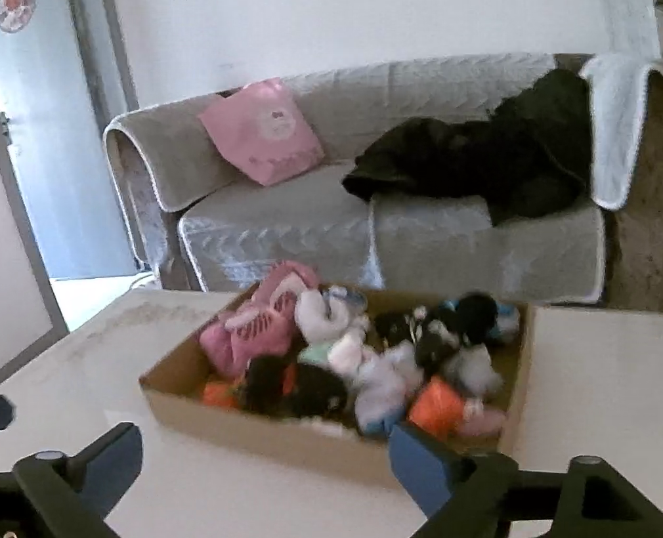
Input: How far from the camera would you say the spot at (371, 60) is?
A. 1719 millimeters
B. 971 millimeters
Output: A
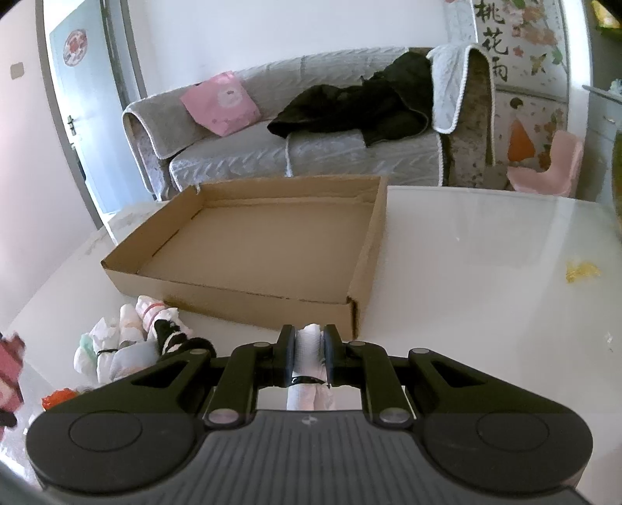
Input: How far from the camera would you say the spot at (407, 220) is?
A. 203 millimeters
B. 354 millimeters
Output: B
